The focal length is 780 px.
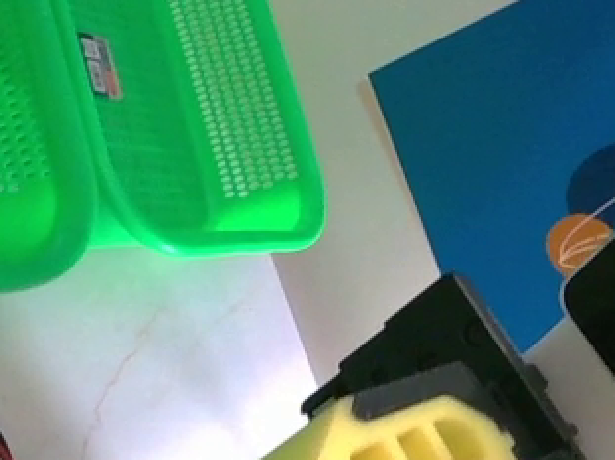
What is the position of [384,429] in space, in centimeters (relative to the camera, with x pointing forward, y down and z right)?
(15.0, 3.9, 1.5)

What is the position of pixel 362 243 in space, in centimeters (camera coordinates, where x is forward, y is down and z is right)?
(79.5, 1.4, 5.6)

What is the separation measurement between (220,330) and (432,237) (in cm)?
23.7

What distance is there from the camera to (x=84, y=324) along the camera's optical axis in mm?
525

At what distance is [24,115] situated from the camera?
0.443 m

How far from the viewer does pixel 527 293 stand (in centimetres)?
72.3

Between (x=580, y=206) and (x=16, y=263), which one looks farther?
(x=580, y=206)

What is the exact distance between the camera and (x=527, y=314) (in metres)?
0.725

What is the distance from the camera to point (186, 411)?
22.85 inches

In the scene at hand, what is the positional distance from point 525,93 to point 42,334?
465mm

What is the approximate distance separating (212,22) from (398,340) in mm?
557

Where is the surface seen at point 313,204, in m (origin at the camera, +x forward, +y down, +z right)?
(0.653, -0.021, 0.005)

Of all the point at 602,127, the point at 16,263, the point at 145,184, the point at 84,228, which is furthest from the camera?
the point at 602,127

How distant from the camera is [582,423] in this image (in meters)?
0.181

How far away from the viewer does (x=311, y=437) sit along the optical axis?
146 mm

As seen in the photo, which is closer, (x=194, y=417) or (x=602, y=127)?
(x=194, y=417)

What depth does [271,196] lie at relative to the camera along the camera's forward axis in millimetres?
668

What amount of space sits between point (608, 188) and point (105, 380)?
45.1cm

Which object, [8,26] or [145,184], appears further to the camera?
[145,184]

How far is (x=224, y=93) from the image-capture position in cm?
69.6

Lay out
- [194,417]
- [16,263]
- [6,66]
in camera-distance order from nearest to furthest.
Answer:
[16,263] < [6,66] < [194,417]

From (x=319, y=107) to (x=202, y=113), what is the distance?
0.491 ft

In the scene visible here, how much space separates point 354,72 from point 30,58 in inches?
15.71
